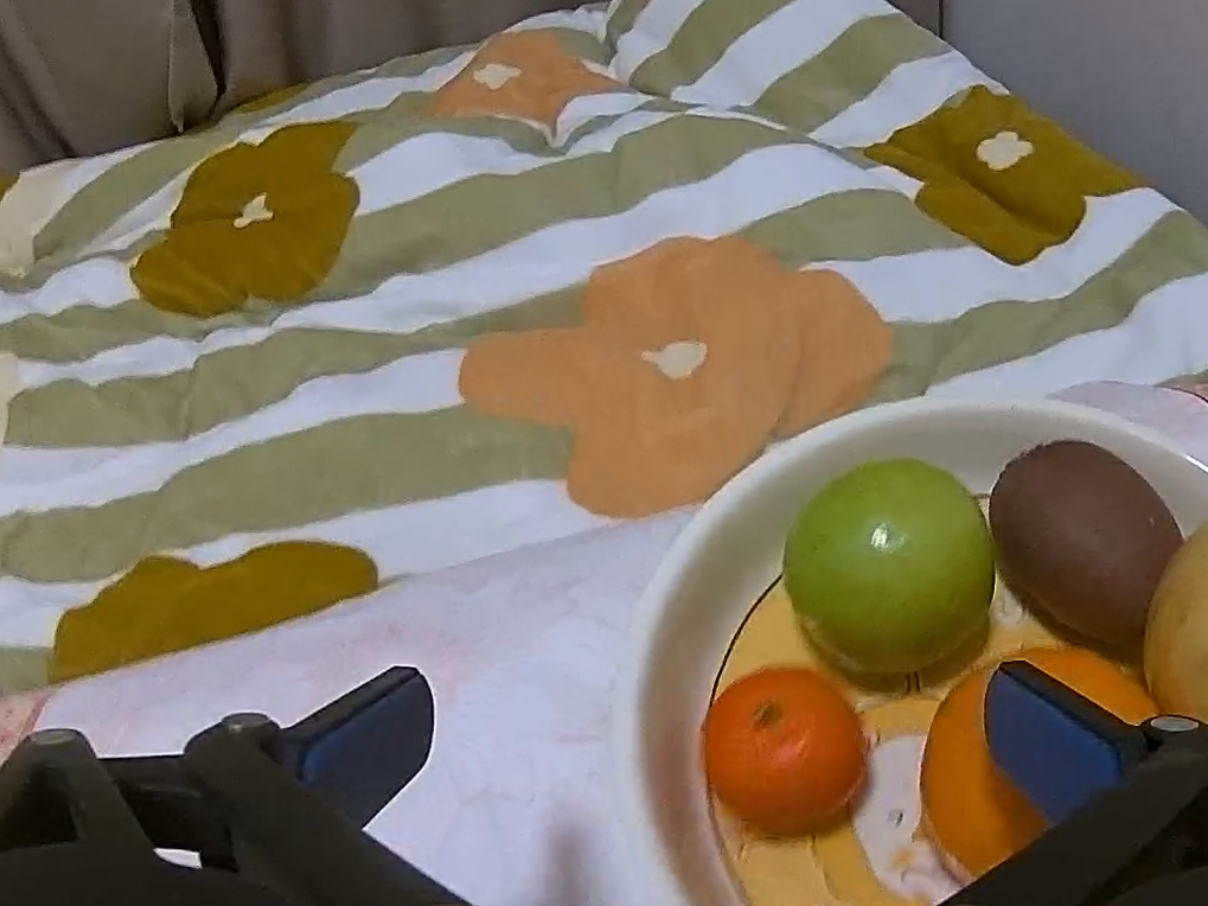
Query: If a cloth were dragged sideways across the view toward the left, which would be the final one it met, the small orange tangerine located at <784, 751> or the brown oval kiwi?
Result: the small orange tangerine
Query: Reading this image like a line of English text, which would you reach first, the brown oval kiwi or the smooth green apple?
Result: the smooth green apple
Query: Measuring in pixels up from the bottom edge of the photo, is the smooth green apple at a lesser height than the small orange tangerine located at <784, 751>?
Result: no
Query: Because of the smooth green apple, which side of the frame is the safe lane, left or right?
Result: left
